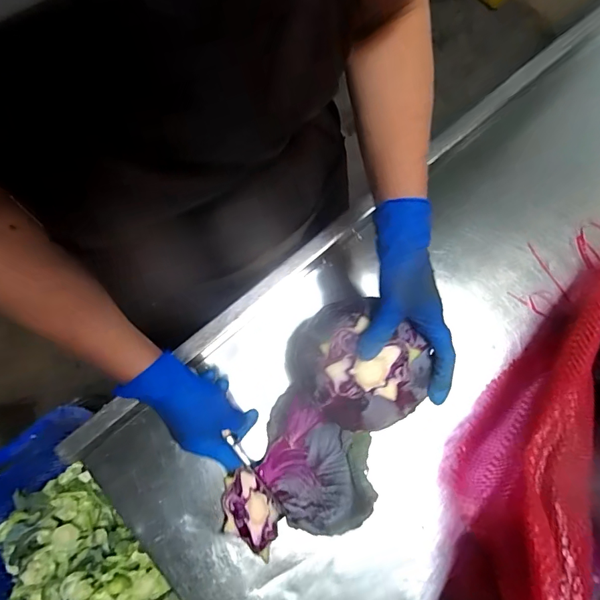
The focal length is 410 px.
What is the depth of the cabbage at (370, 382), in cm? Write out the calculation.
Opposite edges: (308, 318), (411, 413)
Physical size ~ 14.8 cm
Apparent size = sqrt((411 - 308)**2 + (413 - 318)**2) = 140 px
Distance = focal length * physical size / apparent size = 410 * 14.8 / 140 = 43.3 cm
